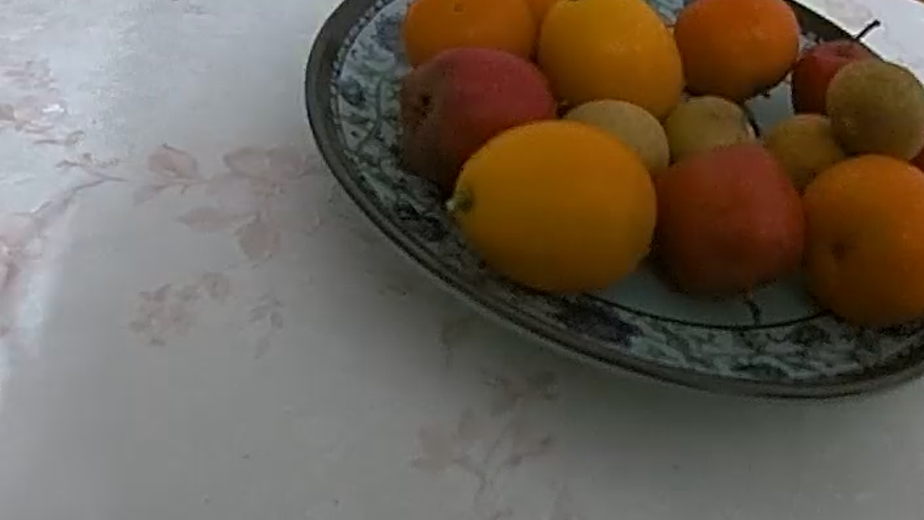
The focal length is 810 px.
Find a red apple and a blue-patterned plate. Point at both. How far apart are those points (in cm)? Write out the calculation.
Red apple: at (457, 100), depth: about 15.0 cm
Blue-patterned plate: at (770, 342), depth: about 14.9 cm
Difference across the image: about 7.8 cm
Depth difference = 15.0 - 14.9 = 0.1 cm
Straight-line distance = sqrt(difference across the image^2 + depth difference^2) = sqrt(7.8^2 + 0.1^2) = 7.8 cm
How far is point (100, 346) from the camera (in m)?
0.149
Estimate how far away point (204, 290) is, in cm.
15.8
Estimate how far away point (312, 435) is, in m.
0.139
